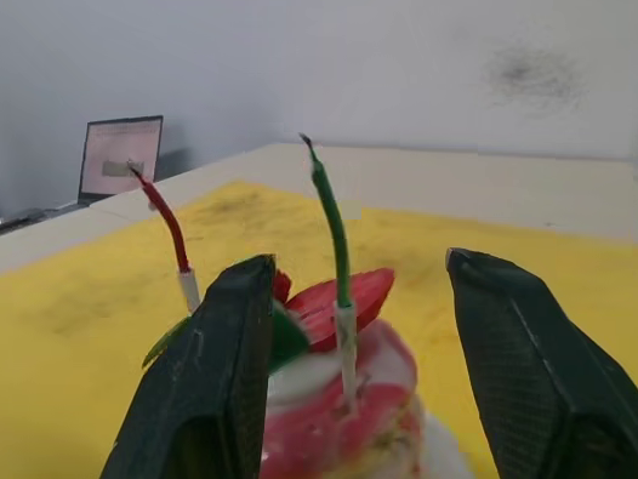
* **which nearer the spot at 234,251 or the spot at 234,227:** spot at 234,251
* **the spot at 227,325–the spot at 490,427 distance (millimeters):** 48
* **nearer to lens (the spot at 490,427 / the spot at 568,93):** spot at 490,427
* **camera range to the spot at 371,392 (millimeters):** 120
